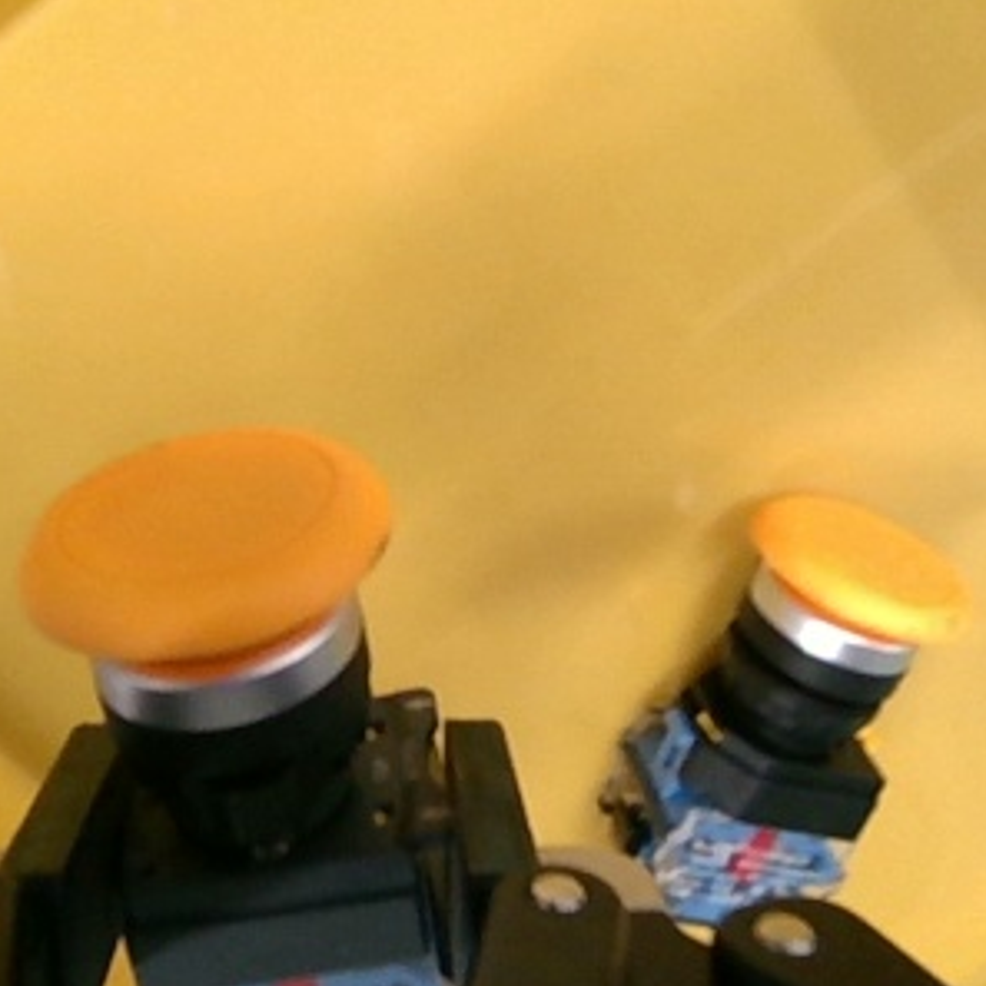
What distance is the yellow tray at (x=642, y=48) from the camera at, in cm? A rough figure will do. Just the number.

20

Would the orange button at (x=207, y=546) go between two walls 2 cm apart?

No

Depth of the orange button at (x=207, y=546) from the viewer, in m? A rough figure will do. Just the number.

0.13

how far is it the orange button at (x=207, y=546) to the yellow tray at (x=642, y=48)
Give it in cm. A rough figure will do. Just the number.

11

